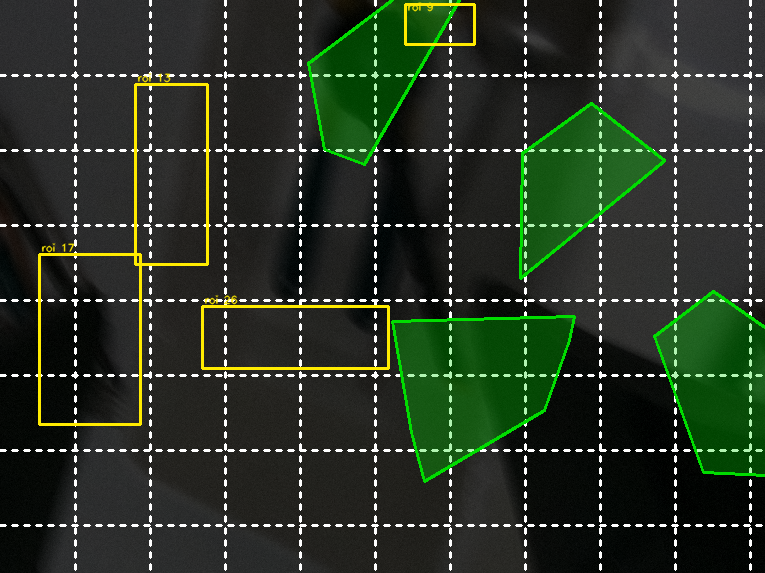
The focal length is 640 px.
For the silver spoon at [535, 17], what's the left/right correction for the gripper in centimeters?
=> 9.6 centimeters right
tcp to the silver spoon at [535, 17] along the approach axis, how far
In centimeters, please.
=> about 14.3 centimeters
